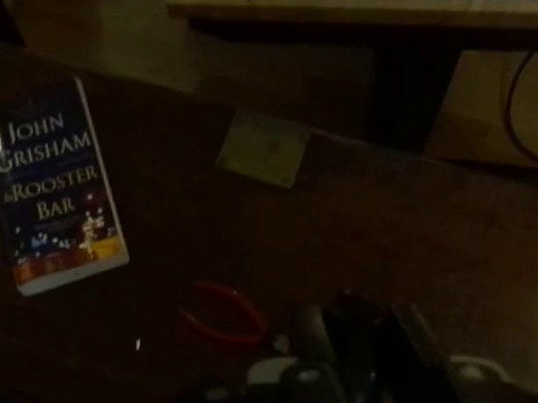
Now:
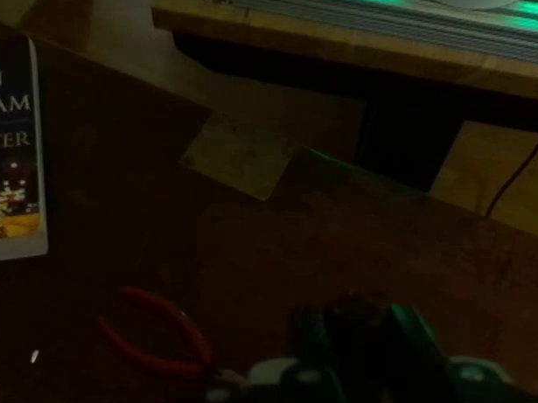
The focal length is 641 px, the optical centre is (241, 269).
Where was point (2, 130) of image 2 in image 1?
[73, 167]
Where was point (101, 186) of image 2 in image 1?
[159, 196]
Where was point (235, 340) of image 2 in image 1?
[283, 309]
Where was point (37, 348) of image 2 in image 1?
[138, 337]
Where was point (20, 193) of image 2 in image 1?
[100, 220]
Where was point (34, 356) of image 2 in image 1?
[138, 344]
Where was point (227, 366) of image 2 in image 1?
[281, 333]
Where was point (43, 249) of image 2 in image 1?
[126, 260]
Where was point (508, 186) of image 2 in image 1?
[533, 51]
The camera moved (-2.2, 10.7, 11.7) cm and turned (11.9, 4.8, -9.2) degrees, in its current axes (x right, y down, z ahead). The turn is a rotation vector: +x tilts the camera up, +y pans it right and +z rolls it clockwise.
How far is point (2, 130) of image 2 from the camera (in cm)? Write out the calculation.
Match in image 1: (73, 167)
Lens distortion: small
With the camera's turn undone = (73, 167) rotated by (-11.9, -4.8, 9.2) degrees = (26, 270)
Parallax in y = 270 − 130 = 140 px
Pixels from centre = 270 − 269 = 1 px
Depth = (focal length × move down − pixels from centre × move ahead) / parallax = (641 × 10.7 − 1 × 11.7) / 140 = (6858.7 − 11.7) / 140 = 6847 / 140 = 48.9 cm
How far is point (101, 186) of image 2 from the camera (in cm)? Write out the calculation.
Match in image 1: (159, 196)
Lens distortion: small
With the camera's turn undone = (159, 196) rotated by (-11.9, -4.8, 9.2) degrees = (106, 312)
Parallax in y = 312 − 186 = 126 px
Pixels from centre = 312 − 269 = 43 px
Depth = (focal length × move down − pixels from centre × move ahead) / parallax = (641 × 10.7 − 43 × 11.7) / 126 = (6858.7 − 503.1) / 126 = 6355.6 / 126 = 50.4 cm
